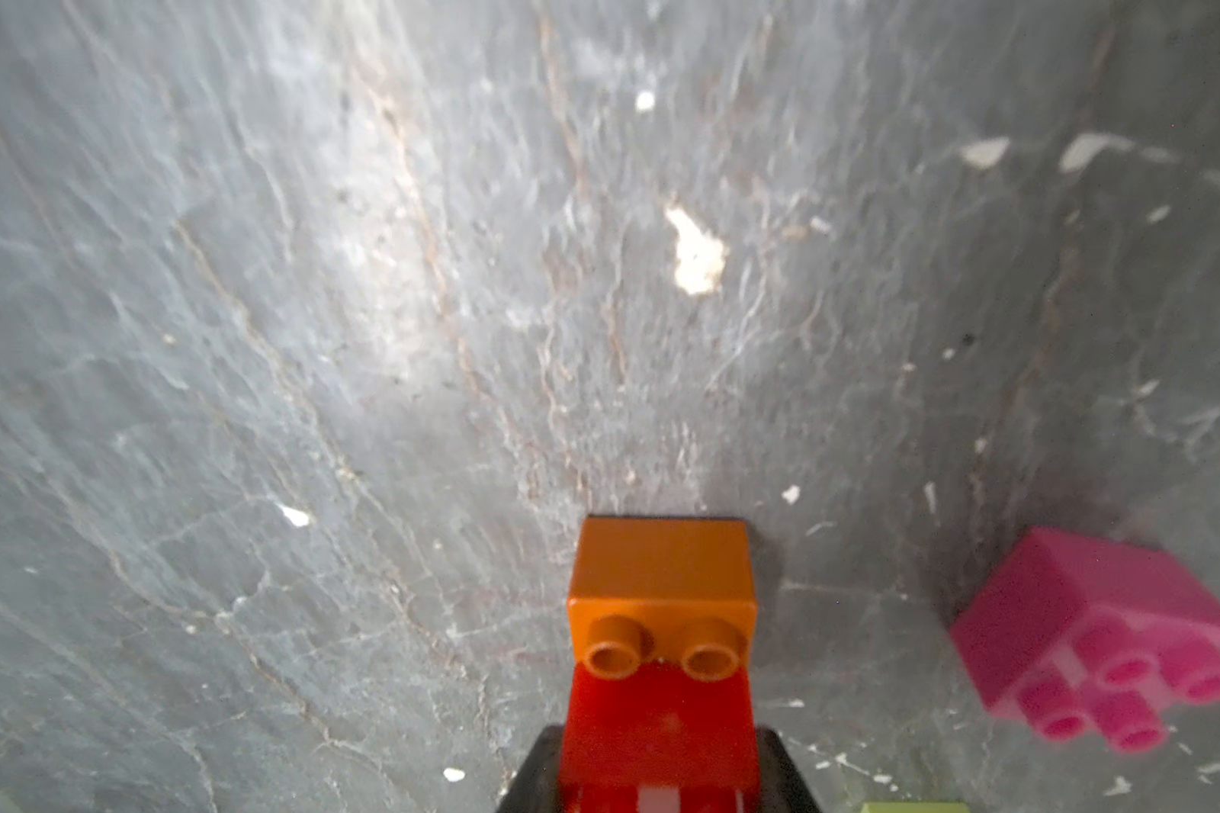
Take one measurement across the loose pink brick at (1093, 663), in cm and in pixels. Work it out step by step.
True size ≈ 3.5 cm
Edge pixels: (1076, 736), (1122, 543)
Size in pixels = √((1122 - 1076)² + (736 - 543)²) = 198 px
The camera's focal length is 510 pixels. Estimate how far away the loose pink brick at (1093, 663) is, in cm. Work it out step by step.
Distance from the camera = focal length · true size / size in pixels = 510 · 3.5 / 198 = 9.0 cm
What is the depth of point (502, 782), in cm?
16.1
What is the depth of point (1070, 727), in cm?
9.6
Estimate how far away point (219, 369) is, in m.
0.085
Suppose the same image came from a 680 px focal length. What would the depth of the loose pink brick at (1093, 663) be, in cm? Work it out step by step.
Distance from the camera = focal length · true size / size in pixels = 680 · 3.5 / 198 = 12.0 cm
